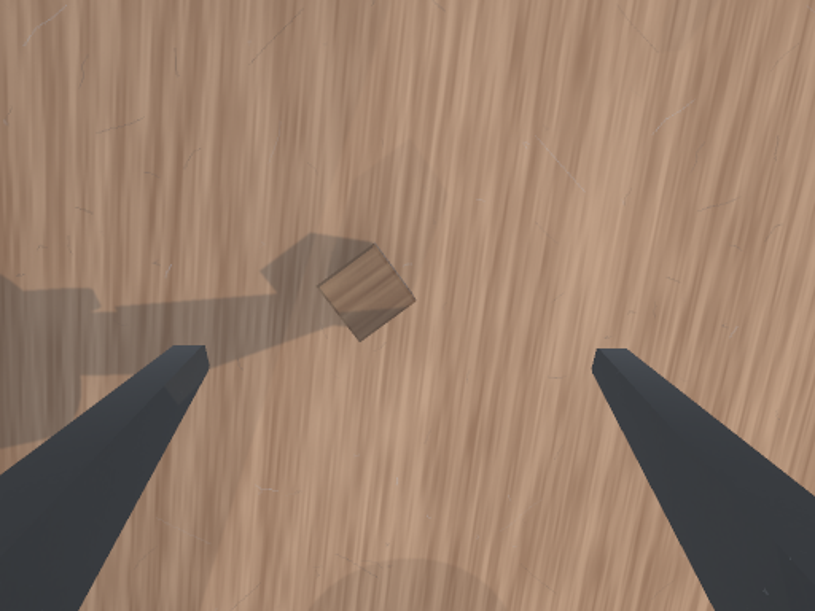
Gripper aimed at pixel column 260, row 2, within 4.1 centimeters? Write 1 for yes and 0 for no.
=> 0
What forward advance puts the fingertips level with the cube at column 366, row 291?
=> 3.5 centimeters.
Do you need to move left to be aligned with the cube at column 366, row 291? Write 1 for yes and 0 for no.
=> 1
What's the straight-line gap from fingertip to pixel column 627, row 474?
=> Around 13.1 centimeters to pixel column 627, row 474.
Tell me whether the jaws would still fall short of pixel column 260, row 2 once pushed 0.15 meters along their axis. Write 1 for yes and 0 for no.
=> 0
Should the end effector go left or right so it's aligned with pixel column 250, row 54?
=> Left for pixel column 250, row 54.
